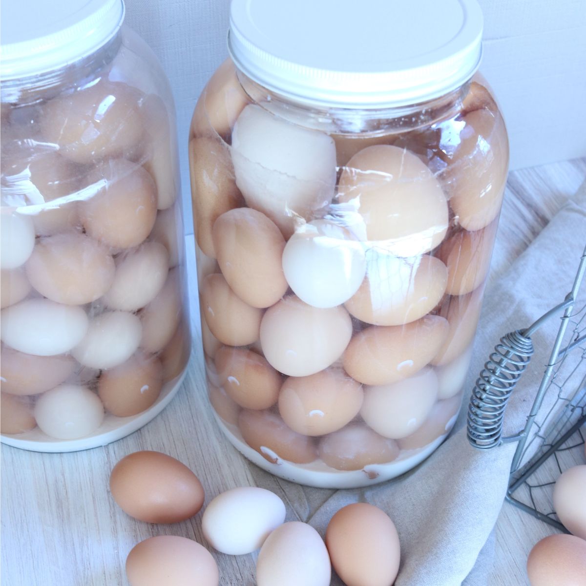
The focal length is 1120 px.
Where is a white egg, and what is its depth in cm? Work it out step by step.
Location: (324, 263)
Edges: (311, 222), (337, 304)
Size in pixels = √((337 - 311)² + (304 - 222)²) = 86 px
Real size ≈ 4.0 cm
Distance = focal length · real size / size in pixels = 1120 · 4.0 / 86 = 52.1 cm
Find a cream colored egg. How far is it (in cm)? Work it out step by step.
Location: (283, 167)
Edges: (243, 110), (317, 217)
Size in pixels = √((317 - 243)² + (217 - 110)²) = 130 px
Real size ≈ 6.0 cm
Distance = focal length · real size / size in pixels = 1120 · 6.0 / 130 = 51.7 cm
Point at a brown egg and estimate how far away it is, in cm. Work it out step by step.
Location: (210, 187)
Edges: (210, 256), (211, 137)
Size in pixels = √((211 - 210)² + (256 - 137)²) = 119 px
Real size ≈ 5.9 cm
Distance = focal length · real size / size in pixels = 1120 · 5.9 / 119 = 55.5 cm
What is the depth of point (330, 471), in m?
0.602
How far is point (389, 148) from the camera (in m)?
0.512
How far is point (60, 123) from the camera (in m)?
0.540
